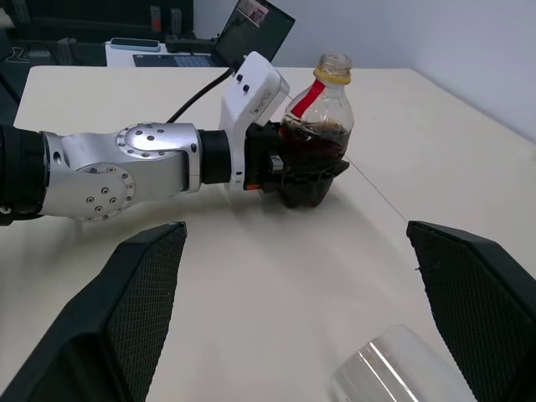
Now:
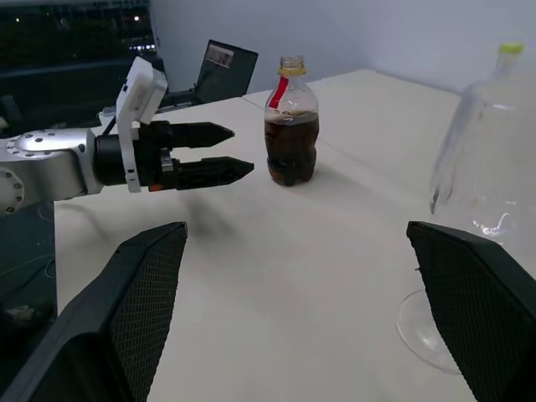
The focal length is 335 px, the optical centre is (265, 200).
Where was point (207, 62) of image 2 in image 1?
[237, 13]
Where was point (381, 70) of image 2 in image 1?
[426, 75]
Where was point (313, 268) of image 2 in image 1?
[296, 338]
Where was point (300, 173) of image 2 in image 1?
[309, 197]
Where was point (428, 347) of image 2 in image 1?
out of view
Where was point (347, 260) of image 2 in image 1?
[338, 336]
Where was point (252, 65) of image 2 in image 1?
[285, 32]
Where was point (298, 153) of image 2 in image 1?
[313, 176]
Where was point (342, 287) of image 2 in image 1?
[325, 376]
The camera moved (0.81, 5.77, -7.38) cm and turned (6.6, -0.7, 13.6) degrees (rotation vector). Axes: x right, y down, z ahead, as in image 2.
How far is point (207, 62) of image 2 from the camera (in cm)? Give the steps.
Same point in image 1: (237, 13)
Lens distortion: small
Without the rotation = (237, 13) rotated by (-6.6, 0.7, -13.6) degrees = (206, 71)
Parallax in y = 71 − 62 = 9 px, too small to triangulate
Depth ≈ 107.2 cm
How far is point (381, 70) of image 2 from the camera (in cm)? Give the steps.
Same point in image 1: (426, 75)
Lens distortion: small
Without the rotation = (426, 75) rotated by (-6.6, 0.7, -13.6) degrees = (396, 83)
Parallax in x = 396 − 381 = 15 px
Pixels from centre = 396 − 265 = 131 px
Depth = (focal length × move right − pixels from centre × move ahead) ÷ parallax = (335 × 0.81 − 131 × (-7.38)) ÷ 15 = (271.35 − (-966.78)) ÷ 15 = 1238.13 ÷ 15 = 82.5 cm
